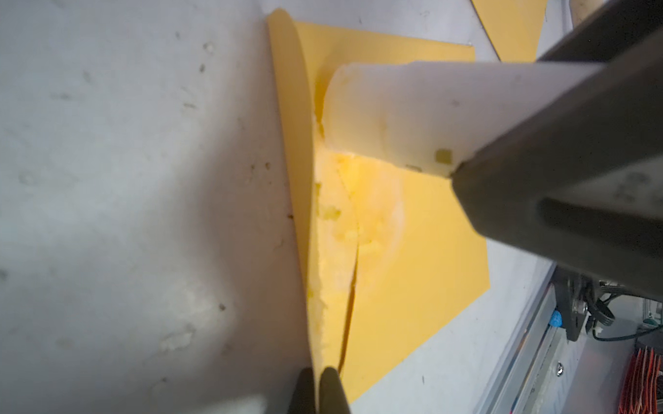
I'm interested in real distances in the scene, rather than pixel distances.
Q1. Tell me the distance between the spot at (x=183, y=186) and the spot at (x=224, y=164).
A1. ~11 millimeters.

Q2. Tell me the distance between the spot at (x=97, y=203) and the spot at (x=370, y=311).
A2. ~85 millimeters.

Q3. Tell me the distance between the spot at (x=352, y=80) and the spot at (x=478, y=304).
A3. ~140 millimeters.

